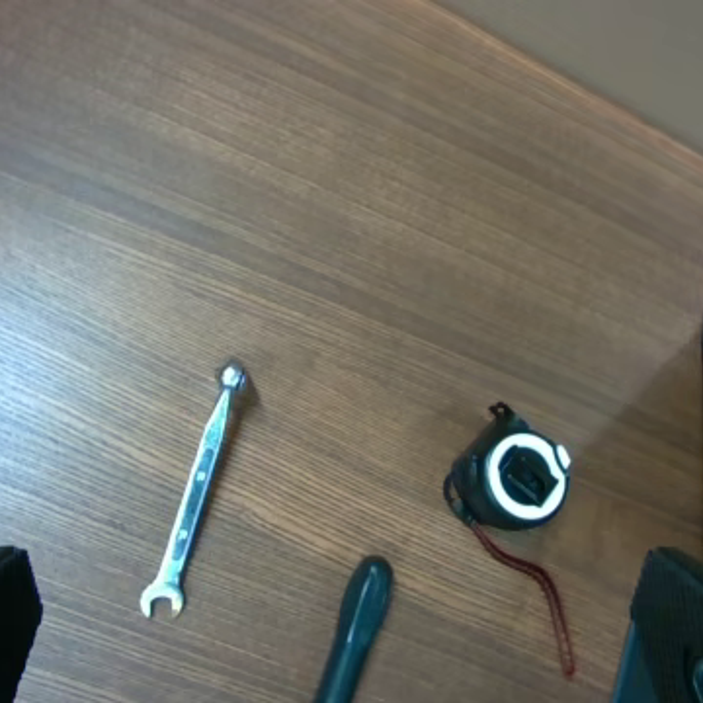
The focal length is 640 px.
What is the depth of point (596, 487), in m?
0.38
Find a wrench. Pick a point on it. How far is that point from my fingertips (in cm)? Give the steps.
Where the fingertips would meet: pixel (333, 578), depth ~ 9.5 cm
Wrench: pixel (233, 377), depth ~ 33.8 cm
Ahead = object depth - fingertip depth = 33.8 - 9.5 = 24.3 cm
Right of the fingertips ~ -5.6 cm
Down from the fingertips ~ -2.1 cm
Straight-line distance = sqrt(ahead**2 + right**2 + down**2) = sqrt(24.3**2 + (-5.6)**2 + (-2.1)**2) = 25.0 cm
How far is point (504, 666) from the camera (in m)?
0.34
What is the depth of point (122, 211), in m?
0.35
